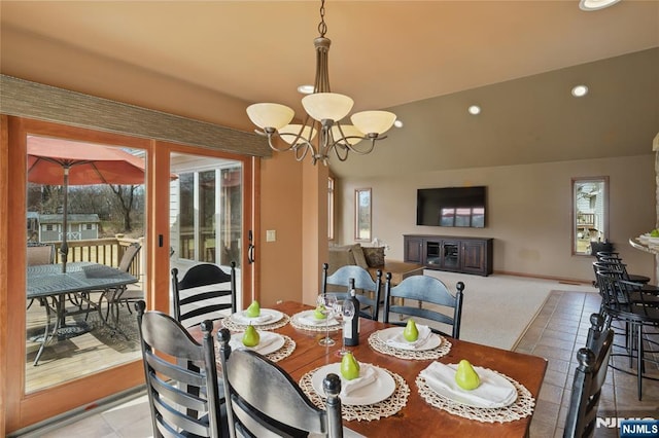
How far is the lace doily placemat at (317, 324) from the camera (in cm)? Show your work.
Edge pixels: (289, 318), (340, 325)
Physical size ≈ 28.7 cm
Size in pixels = sqrt((340 - 289)^2 + (325 - 318)^2) = 51 px
Focal length ≈ 340 px
Distance from the camera = focal length * physical size / size in pixels = 340 * 28.7 / 51 = 191.3 cm
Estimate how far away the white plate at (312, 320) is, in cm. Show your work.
Edge pixels: (290, 319), (339, 322)
Physical size ≈ 28.8 cm
Size in pixels = sqrt((339 - 290)^2 + (322 - 319)^2) = 49 px
Distance from the camera = focal length * physical size / size in pixels = 340 * 28.8 / 49 = 199.8 cm
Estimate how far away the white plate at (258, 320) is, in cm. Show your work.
Edge pixels: (230, 320), (285, 315)
Physical size ≈ 33.0 cm
Size in pixels = sqrt((285 - 230)^2 + (320 - 315)^2) = 55 px
Distance from the camera = focal length * physical size / size in pixels = 340 * 33.0 / 55 = 204.0 cm
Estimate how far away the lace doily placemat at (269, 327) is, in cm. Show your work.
Edge pixels: (221, 324), (289, 321)
Physical size ≈ 38.4 cm
Size in pixels = sqrt((289 - 221)^2 + (324 - 321)^2) = 68 px
Distance from the camera = focal length * physical size / size in pixels = 340 * 38.4 / 68 = 192.0 cm
